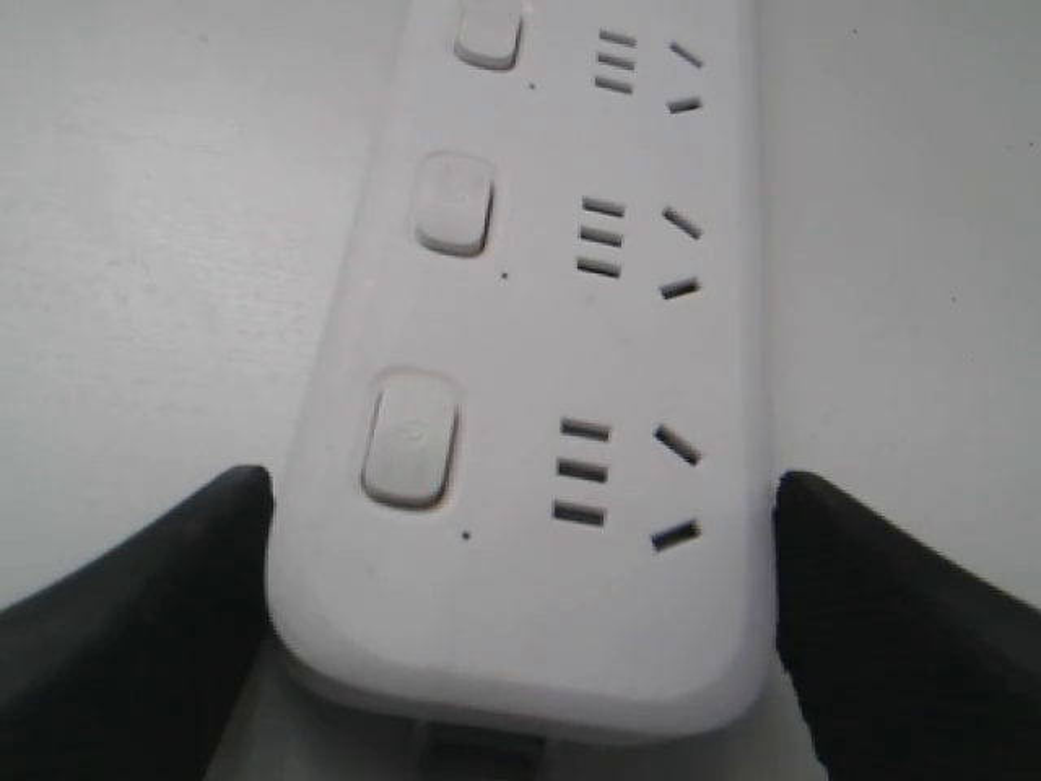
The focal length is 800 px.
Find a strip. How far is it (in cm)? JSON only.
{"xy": [535, 619], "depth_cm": 9.3}
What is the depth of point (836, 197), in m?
0.169
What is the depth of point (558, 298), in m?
0.112
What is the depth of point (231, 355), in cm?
13.3
